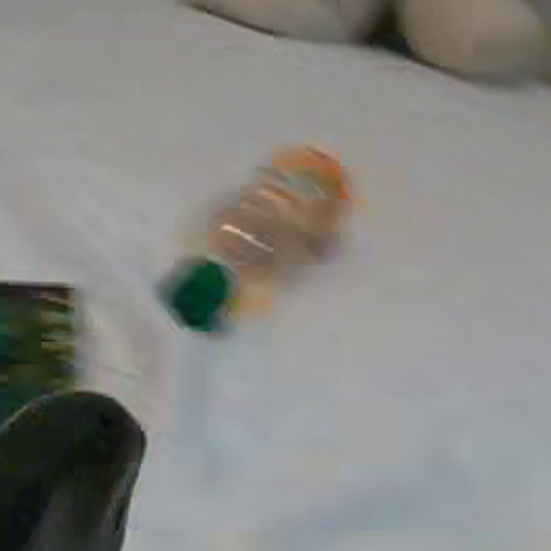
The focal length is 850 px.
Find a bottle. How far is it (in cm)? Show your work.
Position in the image: (291, 210)
Opposite edges: (225, 206), (289, 274)
Size in the image = sqrt((289 - 225)^2 + (274 - 206)^2) = 93 px
Physical size: about 5.3 cm
Depth = focal length * physical size / size in the image = 850 * 5.3 / 93 = 48.4 cm
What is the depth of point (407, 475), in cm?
33.2
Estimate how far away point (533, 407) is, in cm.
40.4
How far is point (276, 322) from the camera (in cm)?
41.8
